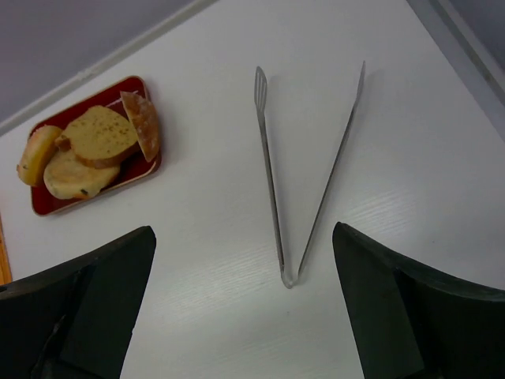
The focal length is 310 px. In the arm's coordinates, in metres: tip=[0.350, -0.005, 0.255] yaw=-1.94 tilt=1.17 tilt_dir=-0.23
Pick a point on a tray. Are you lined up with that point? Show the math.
Tray: pixel (136, 169)
Where the gripper would land if lowered straight down: (313, 259)
Offset right in the picture: about -0.242 m
Offset up in the picture: about 0.132 m
Picture right, in the arm's axes = (cos(yaw), sin(yaw)) = (cos(-1.94), sin(-1.94)) = (-0.361, -0.933)
Picture up, in the arm's axes = (-sin(yaw), cos(yaw)) = (0.933, -0.361)
Move = offset right * picture right + offset up * picture up = -0.242 * (-0.361, -0.933) + 0.132 * (0.933, -0.361) = (0.211, 0.178) m
Goal = tip + move = (0.350, -0.005) + (0.211, 0.178) = (0.561, 0.173) m
Distance to move = sqrt(0.211^2 + 0.178^2) = 0.276 m
Lined up (within 0.02 m)? 0.276 >= 0.02, so no
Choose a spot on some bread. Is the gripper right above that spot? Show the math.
Bread: pixel (39, 150)
Where the gripper would land if lowered straight down: (313, 259)
Offset right in the picture: about -0.352 m
Offset up in the picture: about 0.151 m
Picture right, in the arm's axes = (cos(yaw), sin(yaw)) = (cos(-1.94), sin(-1.94)) = (-0.361, -0.933)
Picture up, in the arm's axes = (-sin(yaw), cos(yaw)) = (0.933, -0.361)
Move = offset right * picture right + offset up * picture up = -0.352 * (-0.361, -0.933) + 0.151 * (0.933, -0.361) = (0.268, 0.274) m
Goal = tip + move = (0.350, -0.005) + (0.268, 0.274) = (0.618, 0.269) m
Distance to move = sqrt(0.268^2 + 0.274^2) = 0.383 m
Lined up (within 0.02 m)? 0.383 >= 0.02, so no
